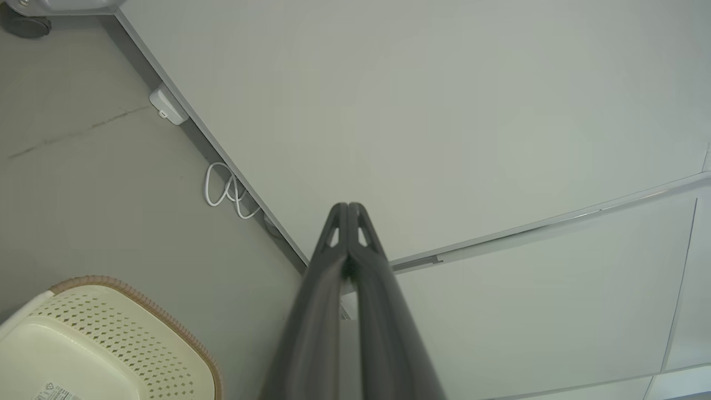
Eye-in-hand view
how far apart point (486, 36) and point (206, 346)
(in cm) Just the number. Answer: 88.8
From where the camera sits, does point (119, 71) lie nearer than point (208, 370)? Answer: no
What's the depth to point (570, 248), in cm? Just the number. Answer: 85.7
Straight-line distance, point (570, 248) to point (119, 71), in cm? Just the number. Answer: 134.0
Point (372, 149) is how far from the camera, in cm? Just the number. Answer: 70.5
